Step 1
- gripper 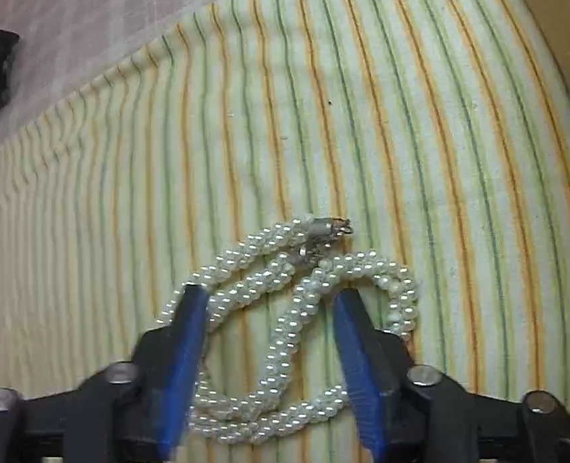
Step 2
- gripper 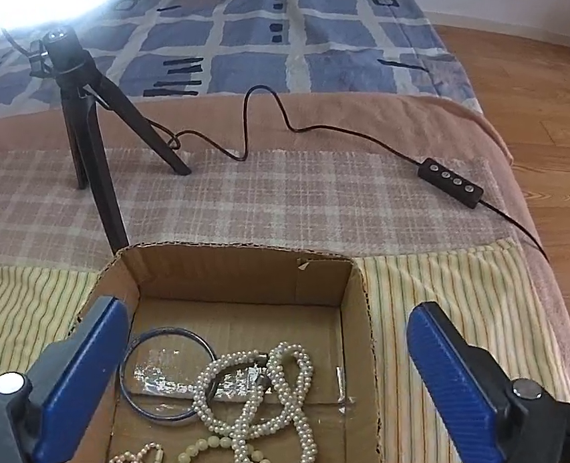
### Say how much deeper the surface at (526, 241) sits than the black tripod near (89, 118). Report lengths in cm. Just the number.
7.6

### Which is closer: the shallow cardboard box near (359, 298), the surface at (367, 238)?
shallow cardboard box near (359, 298)

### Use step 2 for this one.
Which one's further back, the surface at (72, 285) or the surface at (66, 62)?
surface at (72, 285)

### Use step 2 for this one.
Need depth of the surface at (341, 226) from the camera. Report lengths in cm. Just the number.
35.7

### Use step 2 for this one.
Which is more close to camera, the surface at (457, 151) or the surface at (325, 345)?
surface at (325, 345)

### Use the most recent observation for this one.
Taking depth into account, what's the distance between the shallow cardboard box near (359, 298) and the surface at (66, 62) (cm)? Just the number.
25.3

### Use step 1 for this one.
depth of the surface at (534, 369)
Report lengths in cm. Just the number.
9.8

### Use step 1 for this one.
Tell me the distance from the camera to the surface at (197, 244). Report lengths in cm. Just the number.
14.7

